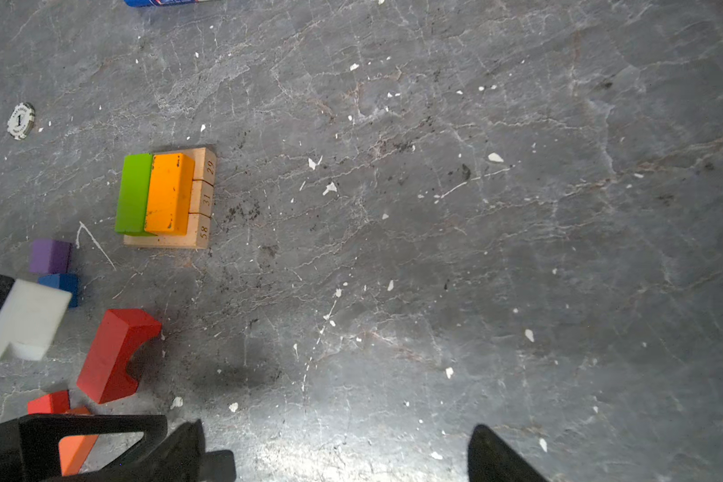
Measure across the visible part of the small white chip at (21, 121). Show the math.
Real size ≈ 4.0 cm
Opposite edges: (13, 137), (30, 104)
Size in the image = √((30 − 13)² + (137 − 104)²) = 37 px
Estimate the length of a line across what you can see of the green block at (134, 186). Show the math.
Real size ≈ 6.2 cm
Opposite edges: (133, 234), (135, 154)
Size in the image = √((135 − 133)² + (234 − 154)²) = 80 px
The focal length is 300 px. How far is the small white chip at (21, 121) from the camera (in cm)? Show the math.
Distance = focal length × real size ÷ size in the image = 300 × 4.0 ÷ 37 = 32.4 cm
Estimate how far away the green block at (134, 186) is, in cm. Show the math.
Distance = focal length × real size ÷ size in the image = 300 × 6.2 ÷ 80 = 23.2 cm
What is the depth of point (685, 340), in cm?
15.7
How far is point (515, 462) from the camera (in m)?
0.075
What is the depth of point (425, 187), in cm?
20.3
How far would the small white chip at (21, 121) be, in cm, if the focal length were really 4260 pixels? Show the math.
Distance = focal length × real size ÷ size in the image = 4260 × 4.0 ÷ 37 = 460.5 cm
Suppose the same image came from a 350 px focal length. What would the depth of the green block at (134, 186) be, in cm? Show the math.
Distance = focal length × real size ÷ size in the image = 350 × 6.2 ÷ 80 = 27.1 cm
